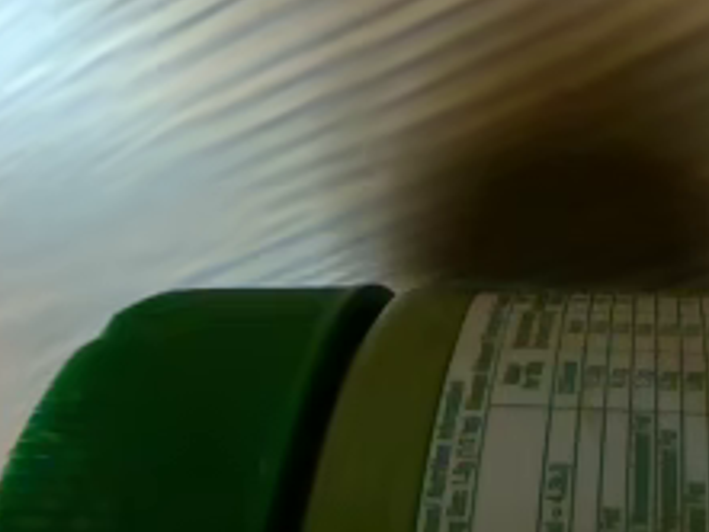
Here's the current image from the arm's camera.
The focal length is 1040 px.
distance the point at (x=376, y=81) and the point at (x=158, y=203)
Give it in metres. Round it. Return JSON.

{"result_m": 0.04}

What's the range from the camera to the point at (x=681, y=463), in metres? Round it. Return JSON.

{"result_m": 0.07}

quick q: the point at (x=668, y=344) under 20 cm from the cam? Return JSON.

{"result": true}

